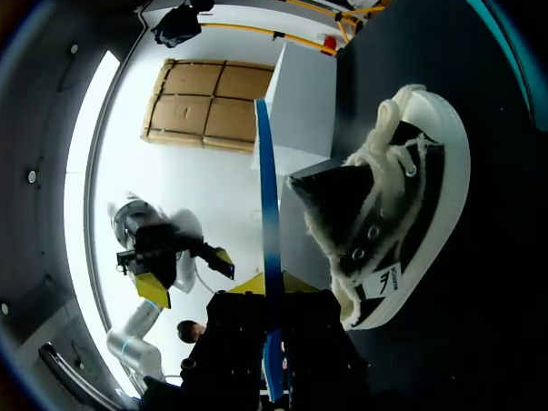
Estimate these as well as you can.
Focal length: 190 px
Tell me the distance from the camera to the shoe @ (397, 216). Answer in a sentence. Measured from the camera, the shoe @ (397, 216) is 114 mm away.
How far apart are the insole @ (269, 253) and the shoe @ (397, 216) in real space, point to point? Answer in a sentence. The actual distance between the insole @ (269, 253) and the shoe @ (397, 216) is close to 93 mm.
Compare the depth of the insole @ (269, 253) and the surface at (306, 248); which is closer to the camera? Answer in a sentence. Between the insole @ (269, 253) and the surface at (306, 248), the one more in the foreground is the insole @ (269, 253).
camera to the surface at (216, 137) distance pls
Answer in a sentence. Measured from the camera, the surface at (216, 137) is 1371 mm away.
